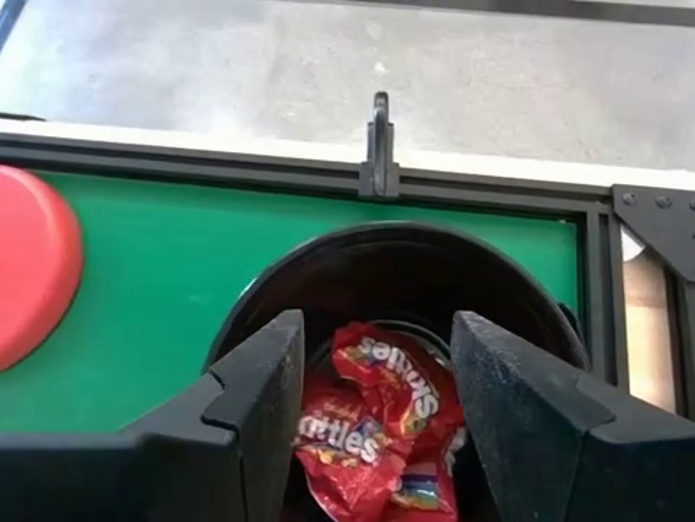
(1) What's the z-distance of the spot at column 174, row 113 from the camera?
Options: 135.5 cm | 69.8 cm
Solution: 135.5 cm
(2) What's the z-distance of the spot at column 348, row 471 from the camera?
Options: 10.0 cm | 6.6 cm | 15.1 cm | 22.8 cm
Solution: 22.8 cm
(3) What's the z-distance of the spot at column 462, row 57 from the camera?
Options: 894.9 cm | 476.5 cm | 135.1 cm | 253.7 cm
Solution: 135.1 cm
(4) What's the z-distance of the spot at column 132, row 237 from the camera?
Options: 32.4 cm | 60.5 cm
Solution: 32.4 cm
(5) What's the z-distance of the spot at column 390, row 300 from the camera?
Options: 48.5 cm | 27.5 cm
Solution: 27.5 cm
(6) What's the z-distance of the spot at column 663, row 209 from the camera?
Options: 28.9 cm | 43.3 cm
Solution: 28.9 cm
